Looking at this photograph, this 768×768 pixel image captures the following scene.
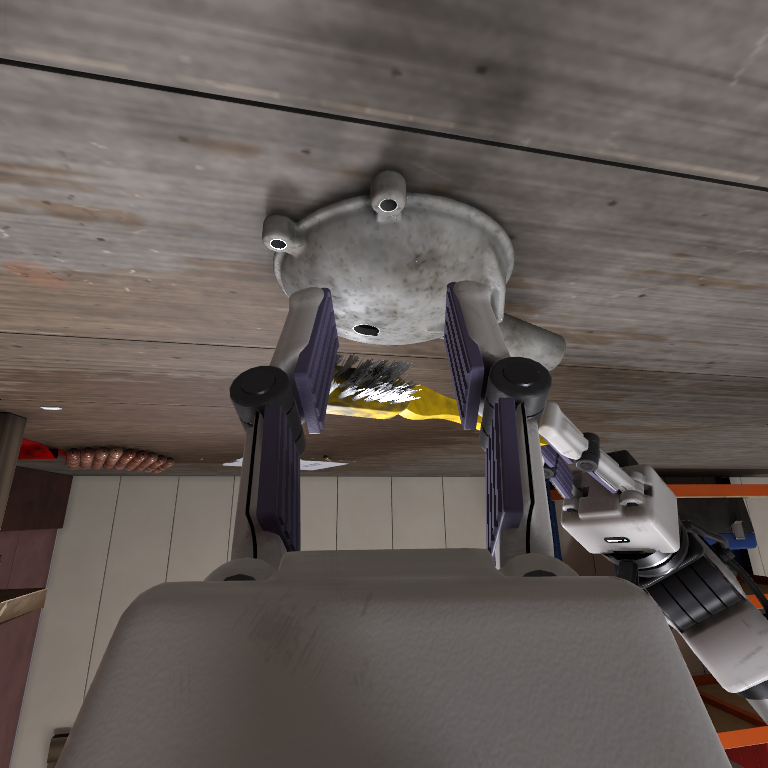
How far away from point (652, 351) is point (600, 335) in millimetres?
76

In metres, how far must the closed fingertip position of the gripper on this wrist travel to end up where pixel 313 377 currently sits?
0.035

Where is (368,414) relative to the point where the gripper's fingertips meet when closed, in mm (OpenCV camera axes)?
(-10, 30, 80)

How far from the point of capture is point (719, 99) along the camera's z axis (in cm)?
14.6

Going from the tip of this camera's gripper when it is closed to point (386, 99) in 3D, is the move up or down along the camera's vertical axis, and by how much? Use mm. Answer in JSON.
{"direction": "up", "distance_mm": 84}

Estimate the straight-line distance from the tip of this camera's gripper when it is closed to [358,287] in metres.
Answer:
0.079

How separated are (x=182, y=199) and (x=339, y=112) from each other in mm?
86

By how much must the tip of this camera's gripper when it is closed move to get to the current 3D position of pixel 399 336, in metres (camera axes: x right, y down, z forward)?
(0.007, -0.014, 0.114)

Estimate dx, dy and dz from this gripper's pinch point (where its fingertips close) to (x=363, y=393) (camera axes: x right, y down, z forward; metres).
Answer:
(-0.011, 0.019, 0.058)

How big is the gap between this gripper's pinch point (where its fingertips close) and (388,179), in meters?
0.075

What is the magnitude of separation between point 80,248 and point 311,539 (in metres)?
1.437

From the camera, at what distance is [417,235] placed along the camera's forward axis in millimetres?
188

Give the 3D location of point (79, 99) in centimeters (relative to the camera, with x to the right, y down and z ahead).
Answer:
(-10.4, -9.7, 14.2)

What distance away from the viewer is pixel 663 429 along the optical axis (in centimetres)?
75.2

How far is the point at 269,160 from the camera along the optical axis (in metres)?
0.168

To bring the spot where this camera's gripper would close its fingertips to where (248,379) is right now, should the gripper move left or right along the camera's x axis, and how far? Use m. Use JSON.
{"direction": "left", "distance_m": 0.036}

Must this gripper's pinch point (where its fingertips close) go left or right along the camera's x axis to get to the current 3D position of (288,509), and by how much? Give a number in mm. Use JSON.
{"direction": "left", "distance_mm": 22}

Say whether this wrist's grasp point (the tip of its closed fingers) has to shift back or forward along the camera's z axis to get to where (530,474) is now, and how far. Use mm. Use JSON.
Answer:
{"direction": "back", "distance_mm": 54}

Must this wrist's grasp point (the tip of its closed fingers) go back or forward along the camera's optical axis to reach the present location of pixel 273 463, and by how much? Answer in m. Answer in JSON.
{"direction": "back", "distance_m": 0.049}

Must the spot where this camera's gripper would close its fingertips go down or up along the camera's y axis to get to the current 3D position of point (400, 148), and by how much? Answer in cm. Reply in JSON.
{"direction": "up", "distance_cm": 7.8}
